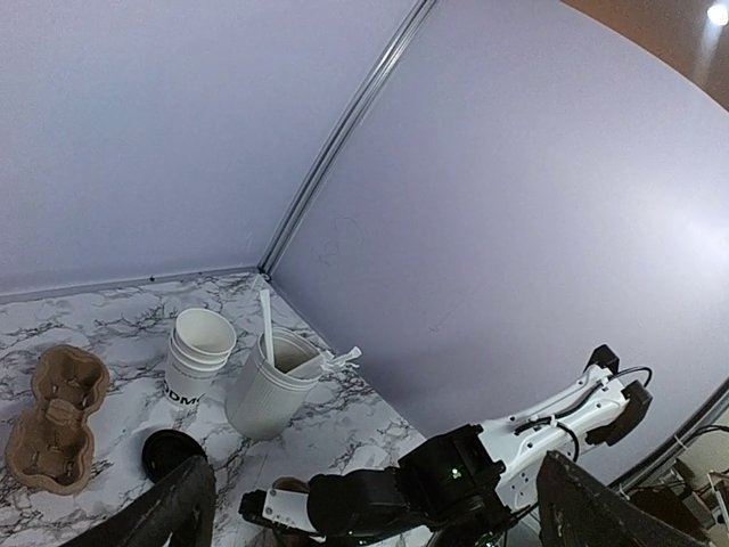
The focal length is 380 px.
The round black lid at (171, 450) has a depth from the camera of 435 mm.
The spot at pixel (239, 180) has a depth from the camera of 756 mm.
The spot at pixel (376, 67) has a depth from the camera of 806 mm.
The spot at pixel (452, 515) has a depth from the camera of 300 mm.
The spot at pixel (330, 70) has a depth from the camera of 727 mm.
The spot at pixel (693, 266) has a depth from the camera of 553 mm.
